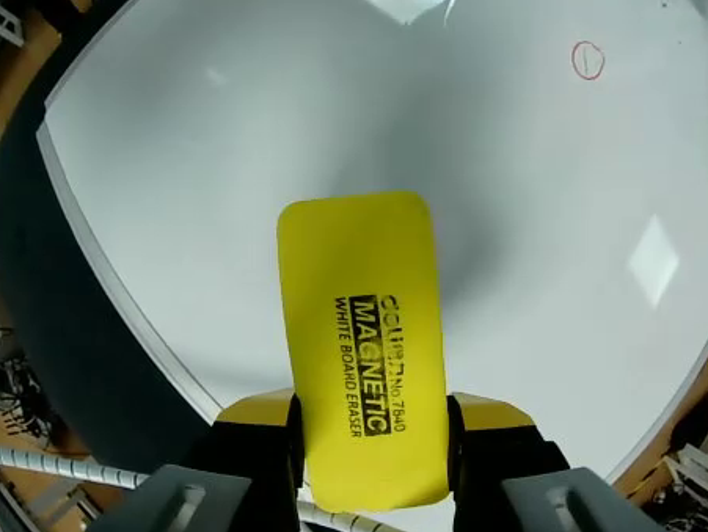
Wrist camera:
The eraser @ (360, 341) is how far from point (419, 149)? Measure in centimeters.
~11.4 cm.
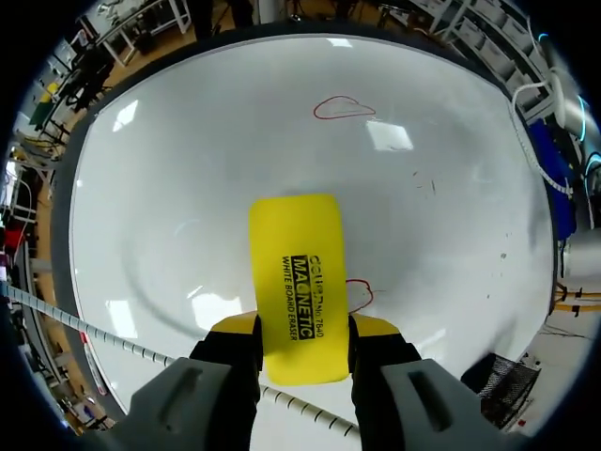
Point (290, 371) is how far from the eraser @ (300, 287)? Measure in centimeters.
~5.0 cm.
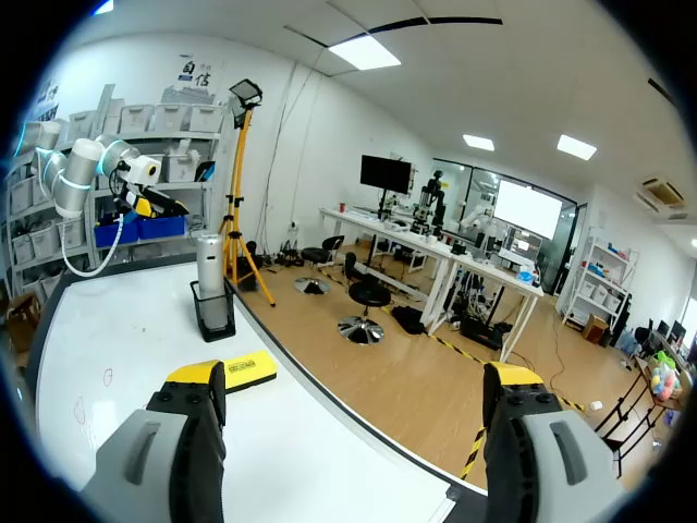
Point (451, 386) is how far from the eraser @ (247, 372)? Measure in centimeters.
~148.5 cm.
